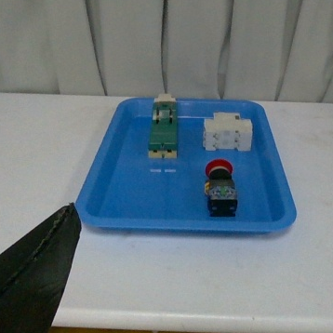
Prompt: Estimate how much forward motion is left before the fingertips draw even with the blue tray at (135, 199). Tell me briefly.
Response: 12.1 inches from the fingertips.

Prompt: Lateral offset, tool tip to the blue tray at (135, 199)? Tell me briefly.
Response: 3.2 inches left, roughly.

